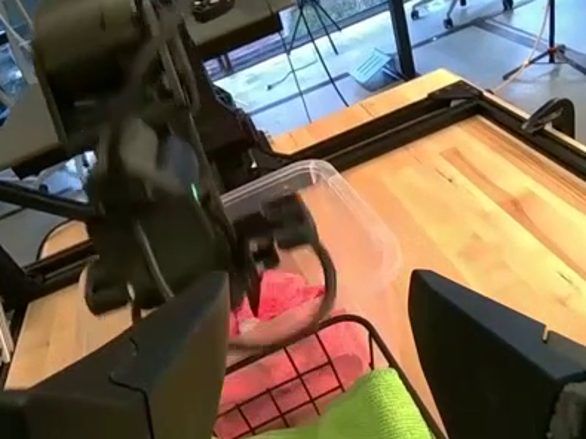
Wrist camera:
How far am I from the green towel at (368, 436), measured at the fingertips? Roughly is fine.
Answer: Around 192 millimeters, I'd say.
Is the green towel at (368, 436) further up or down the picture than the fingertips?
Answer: In the picture, the green towel at (368, 436) appears further down.
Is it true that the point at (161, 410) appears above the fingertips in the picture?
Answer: No.
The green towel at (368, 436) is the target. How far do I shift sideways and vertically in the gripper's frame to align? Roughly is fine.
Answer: It's 37 millimeters to the right and 155 millimeters down.
